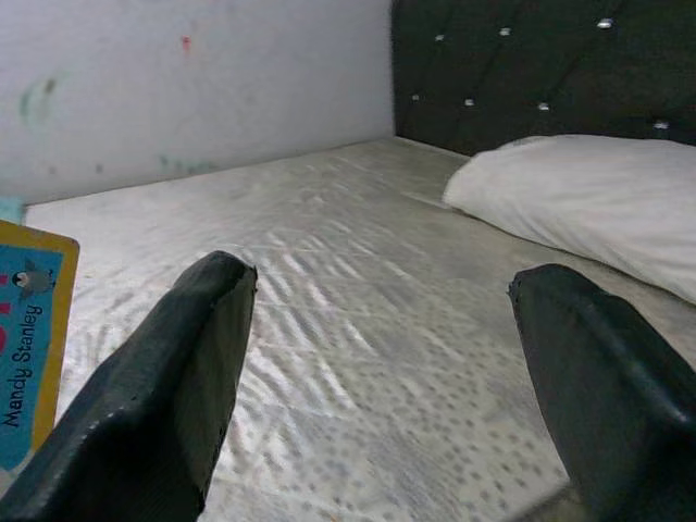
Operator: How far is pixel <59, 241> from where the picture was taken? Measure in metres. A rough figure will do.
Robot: 0.29 metres.
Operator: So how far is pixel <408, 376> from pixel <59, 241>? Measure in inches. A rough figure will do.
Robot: 15 inches.
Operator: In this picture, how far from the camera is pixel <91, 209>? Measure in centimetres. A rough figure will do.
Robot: 117 centimetres.
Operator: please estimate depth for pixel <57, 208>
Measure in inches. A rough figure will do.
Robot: 47 inches.
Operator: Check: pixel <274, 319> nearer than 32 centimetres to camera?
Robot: Nope.
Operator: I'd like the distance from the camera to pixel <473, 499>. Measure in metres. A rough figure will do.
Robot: 0.39 metres.
